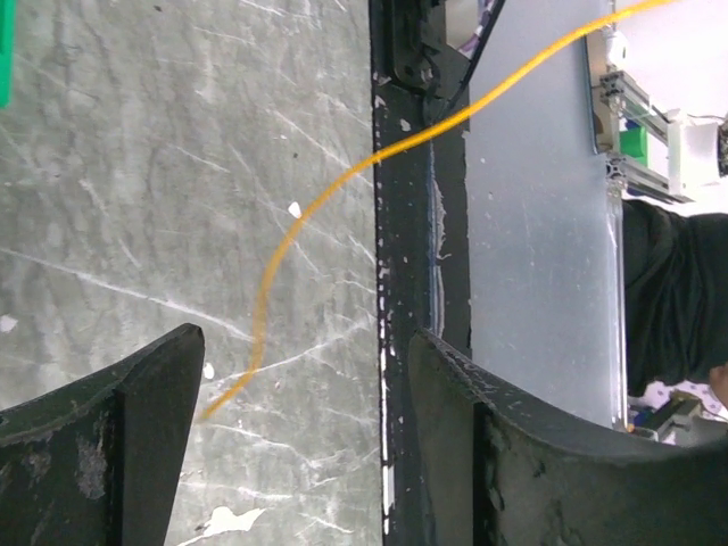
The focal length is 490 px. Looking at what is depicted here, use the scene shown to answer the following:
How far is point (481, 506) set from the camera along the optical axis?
0.08 metres

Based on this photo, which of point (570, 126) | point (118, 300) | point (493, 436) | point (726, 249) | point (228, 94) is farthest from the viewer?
point (726, 249)

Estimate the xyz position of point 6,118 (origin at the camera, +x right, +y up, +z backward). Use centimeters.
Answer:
(-14.3, 6.1, -18.3)

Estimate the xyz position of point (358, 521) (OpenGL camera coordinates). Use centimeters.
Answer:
(-0.4, -16.9, -33.2)

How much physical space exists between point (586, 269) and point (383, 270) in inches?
16.11

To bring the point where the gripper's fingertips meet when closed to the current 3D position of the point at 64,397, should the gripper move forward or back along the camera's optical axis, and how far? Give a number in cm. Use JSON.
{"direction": "back", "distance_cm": 6.4}

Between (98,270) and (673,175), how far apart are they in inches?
38.85

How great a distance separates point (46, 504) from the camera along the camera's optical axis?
0.06 meters

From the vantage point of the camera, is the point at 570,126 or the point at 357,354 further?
the point at 570,126

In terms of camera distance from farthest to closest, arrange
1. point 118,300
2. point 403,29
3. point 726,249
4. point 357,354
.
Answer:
point 726,249, point 403,29, point 357,354, point 118,300

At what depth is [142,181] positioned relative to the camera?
225 mm

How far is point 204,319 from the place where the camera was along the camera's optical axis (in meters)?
0.25

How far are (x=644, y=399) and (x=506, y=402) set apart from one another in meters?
1.18

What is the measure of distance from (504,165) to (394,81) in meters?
0.17

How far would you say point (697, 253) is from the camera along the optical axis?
3.500 ft

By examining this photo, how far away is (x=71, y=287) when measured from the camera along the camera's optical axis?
0.657ft

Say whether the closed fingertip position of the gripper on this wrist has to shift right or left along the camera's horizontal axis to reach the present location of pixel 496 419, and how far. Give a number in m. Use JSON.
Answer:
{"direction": "right", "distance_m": 0.039}

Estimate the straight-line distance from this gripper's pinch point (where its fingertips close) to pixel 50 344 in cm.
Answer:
12.2

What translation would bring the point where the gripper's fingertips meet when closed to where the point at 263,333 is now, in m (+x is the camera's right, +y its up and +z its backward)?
(-0.039, -0.016, -0.127)

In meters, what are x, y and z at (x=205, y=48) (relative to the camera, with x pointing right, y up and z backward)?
(-0.083, 0.118, -0.251)

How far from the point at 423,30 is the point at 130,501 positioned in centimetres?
37.7

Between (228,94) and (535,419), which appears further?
(228,94)

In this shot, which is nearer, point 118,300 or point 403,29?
point 118,300

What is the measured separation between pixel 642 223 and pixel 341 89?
85.9cm

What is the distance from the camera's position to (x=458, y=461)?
0.305 ft

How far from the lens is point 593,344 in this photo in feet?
2.21

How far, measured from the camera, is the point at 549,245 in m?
0.57
